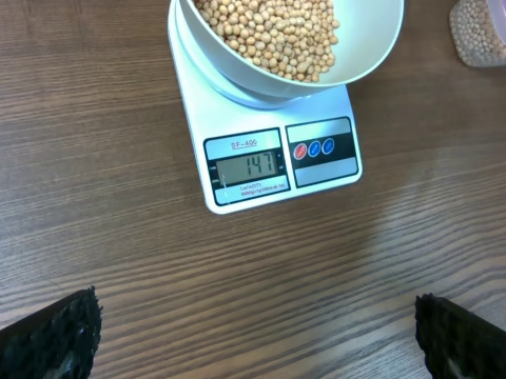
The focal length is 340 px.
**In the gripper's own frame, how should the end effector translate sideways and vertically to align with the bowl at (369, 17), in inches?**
The sideways and vertical offset from the gripper's axis to the bowl at (369, 17) is 3.2 in to the right and 3.0 in up.

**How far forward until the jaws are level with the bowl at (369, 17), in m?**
Along the gripper's pointing direction, the bowl at (369, 17) lies ahead of the fingertips by 0.237 m.

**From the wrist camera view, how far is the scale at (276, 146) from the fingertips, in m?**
The distance separating the scale at (276, 146) from the fingertips is 0.211 m.

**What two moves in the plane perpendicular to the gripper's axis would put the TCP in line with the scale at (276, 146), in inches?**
The in-plane displacement from the gripper axis to the scale at (276, 146) amounts to 0.3 in to the right and 0.9 in down.

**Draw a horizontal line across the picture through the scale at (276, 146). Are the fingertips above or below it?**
In the picture, the fingertips are below the scale at (276, 146).

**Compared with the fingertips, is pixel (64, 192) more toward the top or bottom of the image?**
Pixel (64, 192) is nearer the top of the image than the fingertips.

